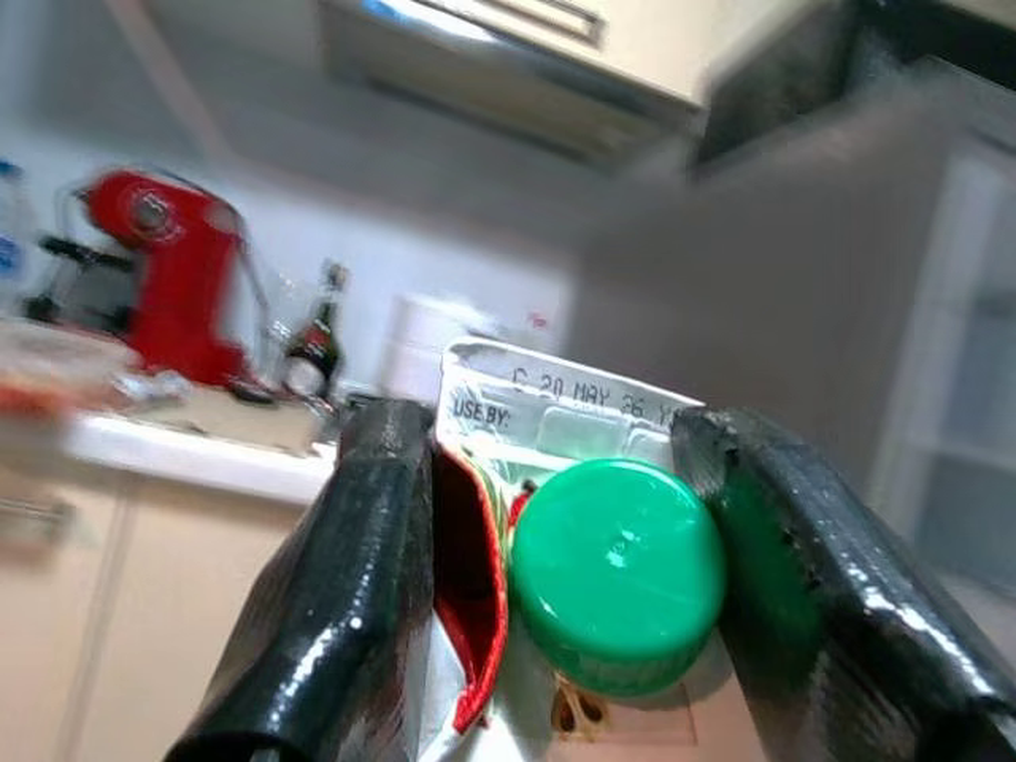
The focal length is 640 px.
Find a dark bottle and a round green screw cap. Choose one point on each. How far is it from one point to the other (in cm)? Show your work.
Dark bottle: at (315, 357), depth: about 105.8 cm
Round green screw cap: at (619, 575), depth: about 7.5 cm
Difference in the image plane: about 33.4 cm
Depth difference = 105.8 - 7.5 = 98.3 cm
Distance = sqrt(difference in the image plane^2 + depth difference^2) = sqrt(33.4^2 + 98.3^2) = 103.8 cm
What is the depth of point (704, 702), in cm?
7.9
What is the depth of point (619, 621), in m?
0.073
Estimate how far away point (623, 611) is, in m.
0.073
